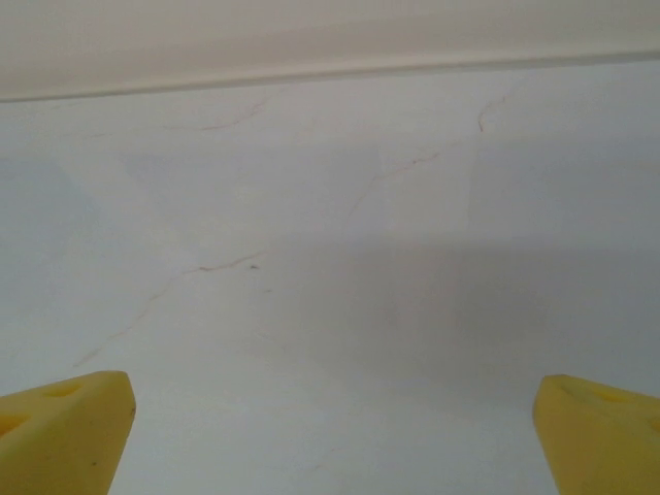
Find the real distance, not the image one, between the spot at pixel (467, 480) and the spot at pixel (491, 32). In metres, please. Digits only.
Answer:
0.371
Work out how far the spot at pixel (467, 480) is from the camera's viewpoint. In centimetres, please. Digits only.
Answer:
20.1
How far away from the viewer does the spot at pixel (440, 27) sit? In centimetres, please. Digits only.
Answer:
37.8
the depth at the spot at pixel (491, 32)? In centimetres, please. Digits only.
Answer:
37.5
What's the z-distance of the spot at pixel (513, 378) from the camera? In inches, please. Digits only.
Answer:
8.8
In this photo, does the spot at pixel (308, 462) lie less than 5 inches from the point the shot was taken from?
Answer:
No
